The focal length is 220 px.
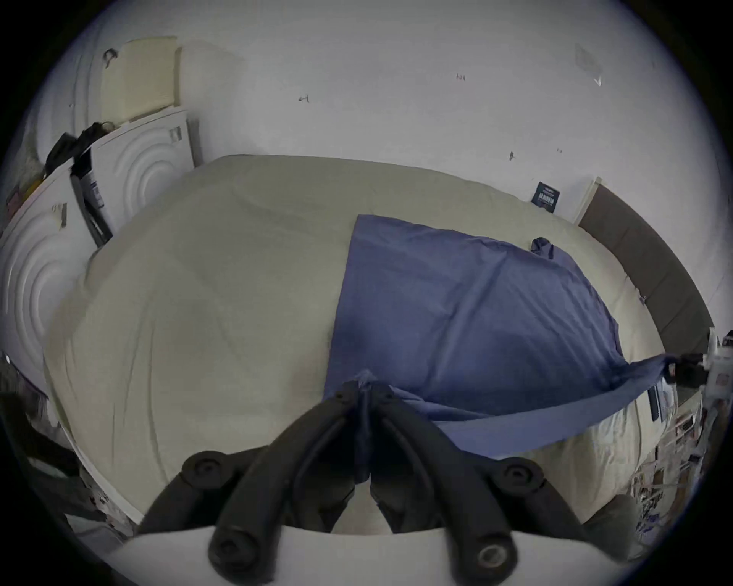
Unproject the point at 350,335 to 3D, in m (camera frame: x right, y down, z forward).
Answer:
(-0.018, 0.047, 0.240)

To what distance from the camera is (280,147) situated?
82.2cm

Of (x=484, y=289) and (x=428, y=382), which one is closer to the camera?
(x=428, y=382)

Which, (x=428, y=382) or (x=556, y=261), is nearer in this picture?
(x=428, y=382)

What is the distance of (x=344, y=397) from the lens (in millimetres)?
94

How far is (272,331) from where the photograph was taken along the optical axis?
233 millimetres

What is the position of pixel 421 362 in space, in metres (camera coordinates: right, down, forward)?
(0.061, 0.077, 0.230)

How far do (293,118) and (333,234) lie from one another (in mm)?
817

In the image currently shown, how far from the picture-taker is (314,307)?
26.0 cm

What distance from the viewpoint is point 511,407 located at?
19.6 cm

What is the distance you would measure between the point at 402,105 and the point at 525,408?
103.6 centimetres

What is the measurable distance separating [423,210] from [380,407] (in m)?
0.49

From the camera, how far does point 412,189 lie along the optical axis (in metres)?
0.59

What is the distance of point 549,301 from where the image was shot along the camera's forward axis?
31.1 cm

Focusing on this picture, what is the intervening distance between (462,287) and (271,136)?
1056mm

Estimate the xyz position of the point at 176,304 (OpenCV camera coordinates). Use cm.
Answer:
(-27.7, 1.6, 23.4)

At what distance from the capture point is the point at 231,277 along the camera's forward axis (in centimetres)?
27.5

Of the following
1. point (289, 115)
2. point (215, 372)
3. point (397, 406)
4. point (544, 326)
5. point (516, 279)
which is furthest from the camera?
point (289, 115)

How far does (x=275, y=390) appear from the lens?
19.2 cm

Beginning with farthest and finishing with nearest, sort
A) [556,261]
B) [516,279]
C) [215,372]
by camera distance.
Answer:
1. [556,261]
2. [516,279]
3. [215,372]

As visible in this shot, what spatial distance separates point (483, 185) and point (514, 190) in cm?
21.6

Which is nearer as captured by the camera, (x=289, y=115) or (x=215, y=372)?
(x=215, y=372)

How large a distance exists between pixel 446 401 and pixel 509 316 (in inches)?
6.80
